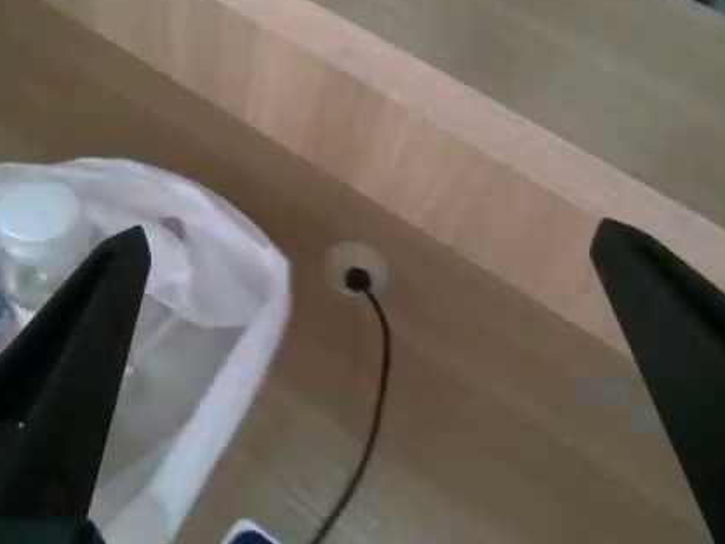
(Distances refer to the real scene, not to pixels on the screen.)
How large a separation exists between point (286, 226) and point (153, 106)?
0.187 m

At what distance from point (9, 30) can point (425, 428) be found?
58.4 cm

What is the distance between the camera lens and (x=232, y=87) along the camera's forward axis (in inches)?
21.29

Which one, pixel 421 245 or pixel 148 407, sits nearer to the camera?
pixel 148 407

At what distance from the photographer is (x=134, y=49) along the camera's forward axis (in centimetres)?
57.3

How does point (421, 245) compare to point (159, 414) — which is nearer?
point (159, 414)

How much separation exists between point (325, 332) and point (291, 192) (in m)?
0.149

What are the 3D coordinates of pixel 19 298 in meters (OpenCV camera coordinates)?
(-0.245, 0.019, 0.390)

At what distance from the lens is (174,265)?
397 millimetres

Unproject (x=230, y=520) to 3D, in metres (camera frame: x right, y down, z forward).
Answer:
(-0.092, 0.174, 0.391)

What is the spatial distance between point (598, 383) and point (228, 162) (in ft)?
1.293

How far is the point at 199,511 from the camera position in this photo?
0.389 metres

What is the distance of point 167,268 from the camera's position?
1.295 ft

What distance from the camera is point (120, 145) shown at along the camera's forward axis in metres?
0.528

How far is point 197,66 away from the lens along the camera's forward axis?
0.545 metres

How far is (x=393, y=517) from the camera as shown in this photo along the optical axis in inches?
16.66

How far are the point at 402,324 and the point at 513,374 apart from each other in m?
0.105

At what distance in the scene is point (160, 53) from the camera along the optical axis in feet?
1.824

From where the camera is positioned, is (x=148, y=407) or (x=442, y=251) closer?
(x=148, y=407)

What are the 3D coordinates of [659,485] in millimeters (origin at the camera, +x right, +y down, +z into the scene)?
(243, 176, 481)

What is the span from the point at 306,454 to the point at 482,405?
0.503 ft
